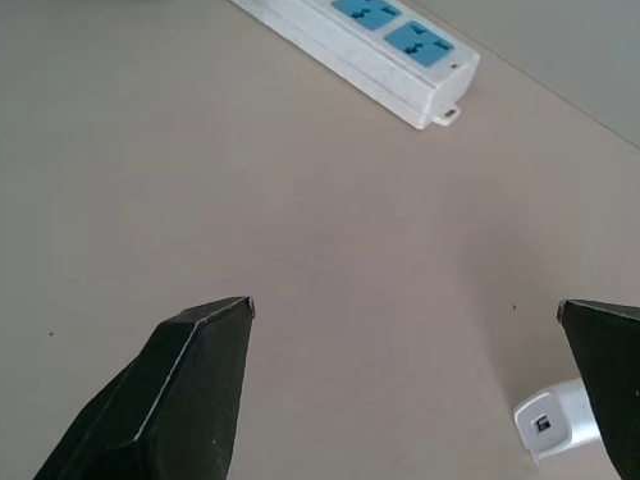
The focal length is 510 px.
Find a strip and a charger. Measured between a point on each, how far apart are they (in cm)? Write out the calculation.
Strip: pixel (348, 37), depth ≈ 32.4 cm
Charger: pixel (558, 421), depth ≈ 20.8 cm
Difference across the image ≈ 23.0 cm
Depth difference = 32.4 - 20.8 = 11.6 cm
Total distance = √(difference across the image² + depth difference²) = √(23.0² + 11.6²) = 25.8 cm
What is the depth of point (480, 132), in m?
0.353
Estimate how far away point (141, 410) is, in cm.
6.1
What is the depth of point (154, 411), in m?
0.061
